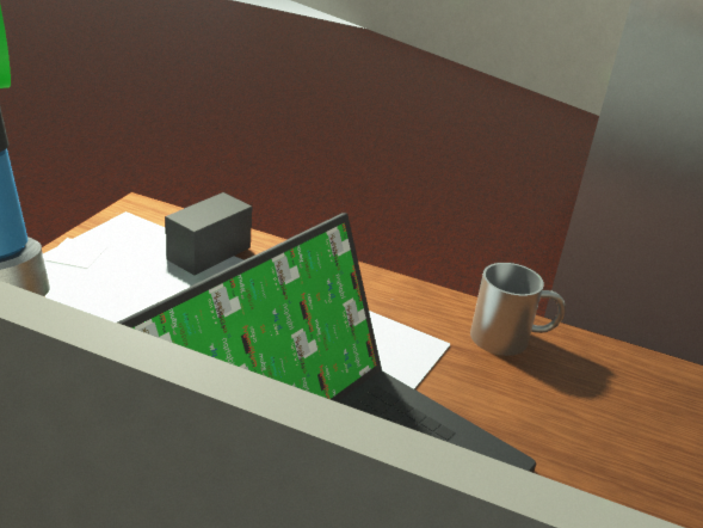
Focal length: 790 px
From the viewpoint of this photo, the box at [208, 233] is 43.3 inches away.
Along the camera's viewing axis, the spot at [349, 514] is 11.3 inches out.
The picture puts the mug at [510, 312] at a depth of 39.1 inches.
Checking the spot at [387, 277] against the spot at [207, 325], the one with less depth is the spot at [207, 325].
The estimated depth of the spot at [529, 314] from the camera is 39.5 inches.
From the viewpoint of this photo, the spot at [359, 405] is 35.3 inches away.
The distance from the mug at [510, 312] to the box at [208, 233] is 16.7 inches.
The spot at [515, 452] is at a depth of 33.8 inches.
